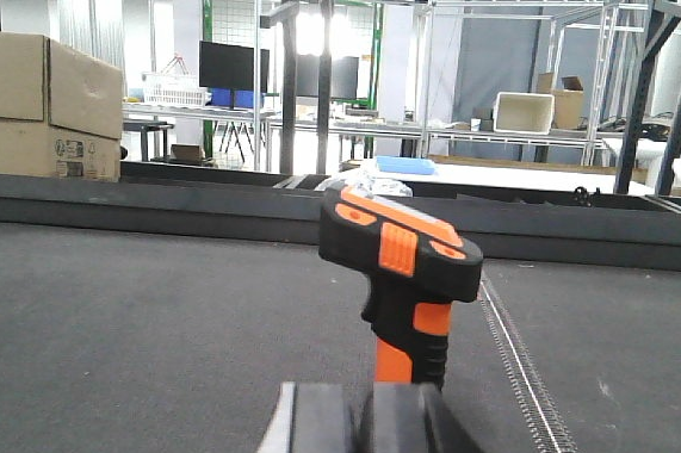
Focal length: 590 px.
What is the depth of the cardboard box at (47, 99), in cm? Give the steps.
Real size ≈ 21.1 cm
Edge pixels: (43, 175), (51, 40)
Size in the image = √((51 − 43)² + (175 − 40)²) = 135 px
Distance = focal length × real size / size in the image = 590 × 21.1 / 135 = 92.2 cm
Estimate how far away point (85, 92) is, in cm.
104.7
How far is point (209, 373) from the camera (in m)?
0.514
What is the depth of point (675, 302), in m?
0.770
